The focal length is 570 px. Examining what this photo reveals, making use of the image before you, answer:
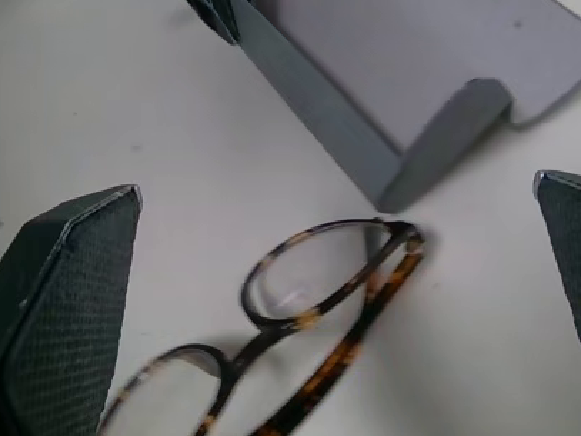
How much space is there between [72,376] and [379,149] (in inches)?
5.45

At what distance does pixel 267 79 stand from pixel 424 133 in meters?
0.076

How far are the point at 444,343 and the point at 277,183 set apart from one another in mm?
78

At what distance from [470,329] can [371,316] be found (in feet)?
0.091

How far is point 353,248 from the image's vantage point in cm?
18.3

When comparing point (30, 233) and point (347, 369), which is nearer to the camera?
point (30, 233)

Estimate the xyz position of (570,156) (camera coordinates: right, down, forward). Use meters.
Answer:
(0.097, -0.021, 0.194)

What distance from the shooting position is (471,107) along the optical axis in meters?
0.185

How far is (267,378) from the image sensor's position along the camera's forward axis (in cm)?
16.2

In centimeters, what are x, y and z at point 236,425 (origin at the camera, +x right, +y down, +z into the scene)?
(-1.5, 5.5, 15.6)

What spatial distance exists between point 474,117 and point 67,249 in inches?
5.98

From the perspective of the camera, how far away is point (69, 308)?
7.1 centimetres

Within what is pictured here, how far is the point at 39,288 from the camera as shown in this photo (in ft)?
0.213

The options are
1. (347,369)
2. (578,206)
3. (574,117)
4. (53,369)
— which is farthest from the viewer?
(574,117)

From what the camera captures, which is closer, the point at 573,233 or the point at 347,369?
the point at 573,233

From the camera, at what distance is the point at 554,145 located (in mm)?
197

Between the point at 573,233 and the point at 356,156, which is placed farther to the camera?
the point at 356,156

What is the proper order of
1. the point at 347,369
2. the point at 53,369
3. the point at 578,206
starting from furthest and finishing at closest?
the point at 347,369
the point at 578,206
the point at 53,369

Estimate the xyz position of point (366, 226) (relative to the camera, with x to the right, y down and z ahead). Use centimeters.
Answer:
(2.5, 0.2, 18.7)

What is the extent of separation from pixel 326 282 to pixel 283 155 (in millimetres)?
55

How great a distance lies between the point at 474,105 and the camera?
0.608ft

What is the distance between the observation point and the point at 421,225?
185 mm

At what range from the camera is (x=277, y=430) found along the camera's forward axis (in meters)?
0.154
